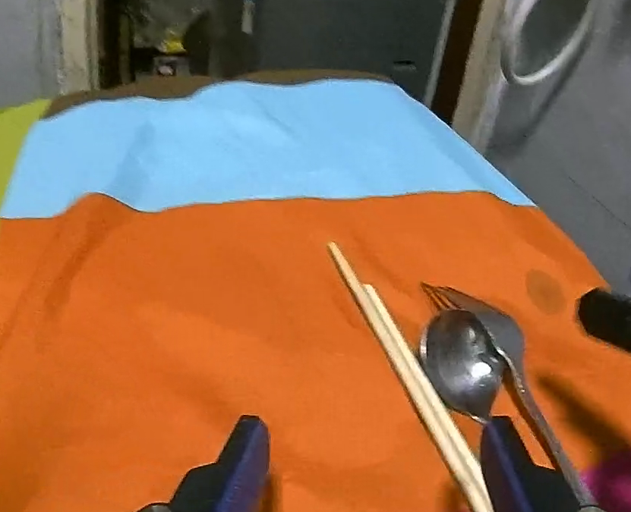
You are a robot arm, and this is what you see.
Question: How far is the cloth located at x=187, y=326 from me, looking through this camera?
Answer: about 19.5cm

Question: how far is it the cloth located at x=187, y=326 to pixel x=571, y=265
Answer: about 22.7cm

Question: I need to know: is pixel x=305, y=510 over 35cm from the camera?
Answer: nope

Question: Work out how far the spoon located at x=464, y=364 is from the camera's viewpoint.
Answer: about 18.1cm

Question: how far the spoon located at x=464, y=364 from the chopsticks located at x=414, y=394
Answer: about 2.4cm

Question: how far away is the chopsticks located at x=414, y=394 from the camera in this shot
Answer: about 17.8cm

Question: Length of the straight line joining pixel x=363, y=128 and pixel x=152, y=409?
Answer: about 26.2cm

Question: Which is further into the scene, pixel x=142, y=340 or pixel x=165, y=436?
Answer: pixel x=142, y=340

